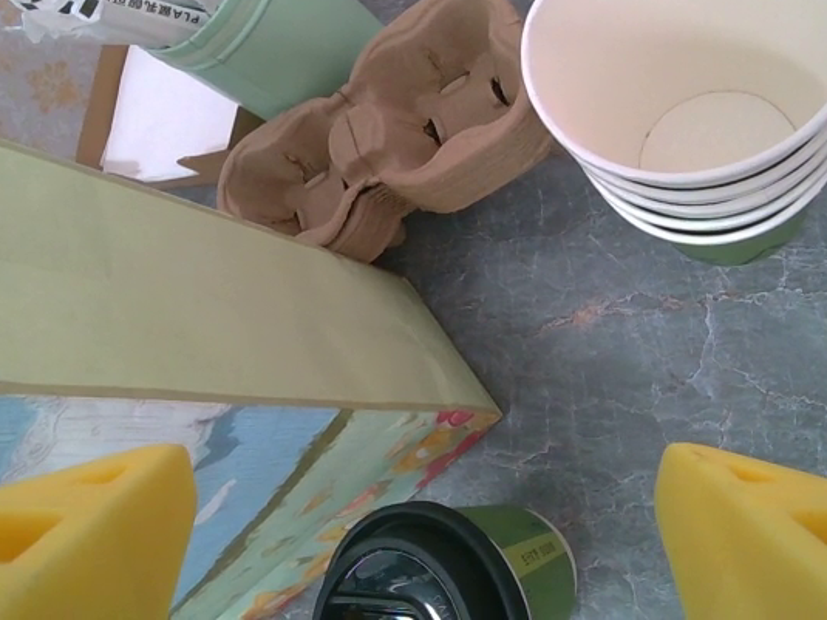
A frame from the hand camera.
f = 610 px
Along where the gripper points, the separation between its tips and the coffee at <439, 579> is 0.068 meters.
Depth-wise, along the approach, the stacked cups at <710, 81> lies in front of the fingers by 0.181 meters.
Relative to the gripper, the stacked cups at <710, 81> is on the right.
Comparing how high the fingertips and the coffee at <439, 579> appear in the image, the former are higher.
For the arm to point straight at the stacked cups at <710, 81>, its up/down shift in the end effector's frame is 0.025 meters up.
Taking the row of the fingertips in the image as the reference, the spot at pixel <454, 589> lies below it.
